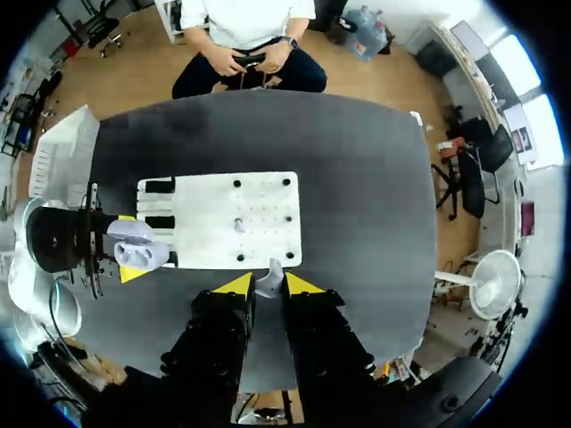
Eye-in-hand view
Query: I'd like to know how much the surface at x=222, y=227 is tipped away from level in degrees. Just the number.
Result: 0
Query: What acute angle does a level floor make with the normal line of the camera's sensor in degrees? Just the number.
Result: 81
